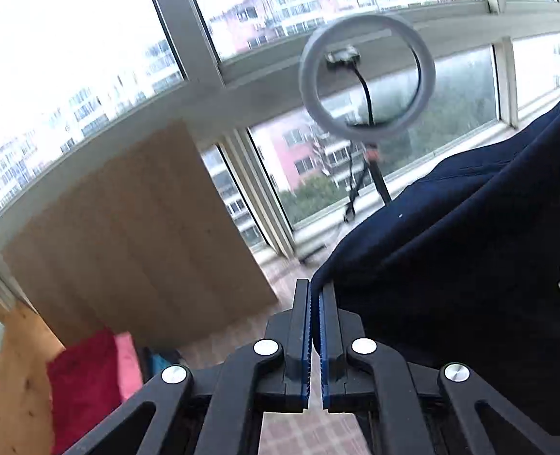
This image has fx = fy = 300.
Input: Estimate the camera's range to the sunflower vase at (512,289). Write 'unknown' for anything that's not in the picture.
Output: unknown
